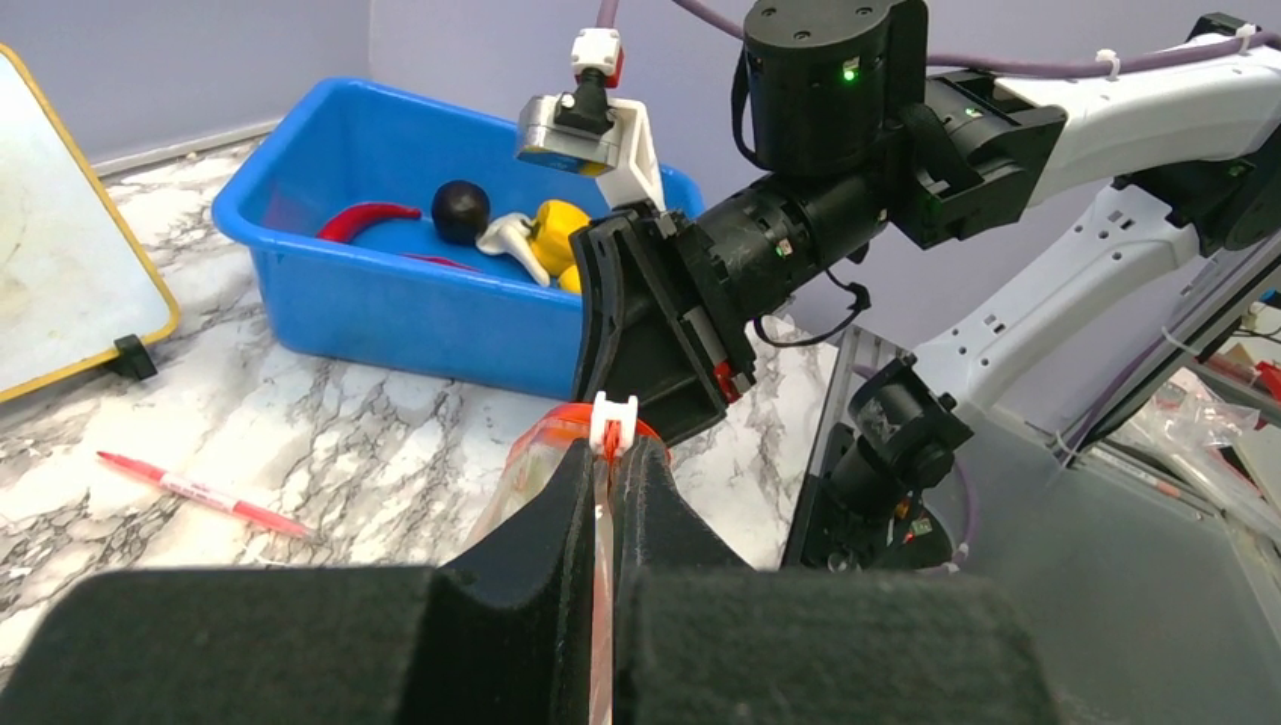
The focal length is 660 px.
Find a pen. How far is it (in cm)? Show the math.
Position in the image: (157, 476)
Endpoints: (97, 454), (311, 535)
Size in the image = √((311 - 97)² + (535 - 454)²) = 229 px
Real size ≈ 14.4 cm
Distance from the camera = focal length × real size / size in the image = 660 × 14.4 / 229 = 41.5 cm
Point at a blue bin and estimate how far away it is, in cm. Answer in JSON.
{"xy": [375, 308], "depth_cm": 48.7}
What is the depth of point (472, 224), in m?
0.685
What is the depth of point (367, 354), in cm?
52.7
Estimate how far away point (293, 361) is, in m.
0.518
